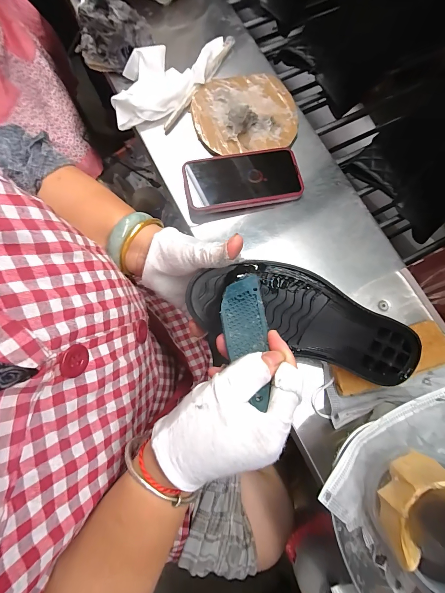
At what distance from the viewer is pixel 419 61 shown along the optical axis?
18.55 inches

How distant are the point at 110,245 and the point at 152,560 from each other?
0.258 metres

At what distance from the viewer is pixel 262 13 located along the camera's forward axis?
0.515m

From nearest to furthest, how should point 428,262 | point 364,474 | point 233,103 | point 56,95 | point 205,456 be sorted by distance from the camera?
point 205,456 → point 364,474 → point 428,262 → point 233,103 → point 56,95

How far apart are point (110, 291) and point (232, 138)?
0.985ft

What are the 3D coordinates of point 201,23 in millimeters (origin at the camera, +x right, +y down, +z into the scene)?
(-36, -474, 485)

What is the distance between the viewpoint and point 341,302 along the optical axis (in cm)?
27.4

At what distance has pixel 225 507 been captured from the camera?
393 mm

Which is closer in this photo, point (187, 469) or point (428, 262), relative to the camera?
point (187, 469)

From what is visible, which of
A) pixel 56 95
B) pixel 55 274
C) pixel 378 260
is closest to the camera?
pixel 55 274

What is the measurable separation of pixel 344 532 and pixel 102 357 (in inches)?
11.05

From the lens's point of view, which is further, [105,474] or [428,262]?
[428,262]

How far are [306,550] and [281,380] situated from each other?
473mm

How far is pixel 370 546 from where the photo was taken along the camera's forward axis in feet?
0.869

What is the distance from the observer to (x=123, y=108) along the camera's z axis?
1.359 ft

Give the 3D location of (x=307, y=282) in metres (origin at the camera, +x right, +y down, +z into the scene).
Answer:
(0.082, -0.014, 0.268)

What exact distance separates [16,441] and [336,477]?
0.267 meters

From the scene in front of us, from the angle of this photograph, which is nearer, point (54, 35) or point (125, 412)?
point (125, 412)

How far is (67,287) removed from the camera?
20.2 centimetres

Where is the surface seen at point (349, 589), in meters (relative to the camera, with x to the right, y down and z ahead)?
(0.127, 0.293, 0.281)

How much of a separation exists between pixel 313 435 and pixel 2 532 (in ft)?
1.222

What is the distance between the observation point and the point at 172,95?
41.9 cm

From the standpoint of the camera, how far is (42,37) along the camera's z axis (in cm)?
79.4
